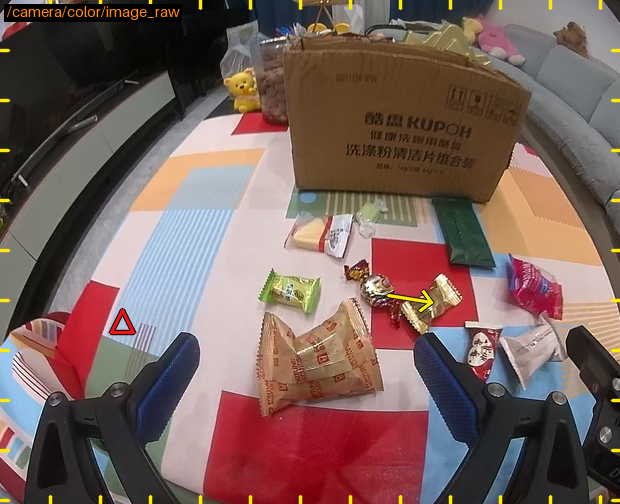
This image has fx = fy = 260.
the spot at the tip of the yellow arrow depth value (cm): 18.4
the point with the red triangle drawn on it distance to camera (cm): 20.1
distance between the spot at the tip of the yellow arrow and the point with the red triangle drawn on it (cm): 27.9
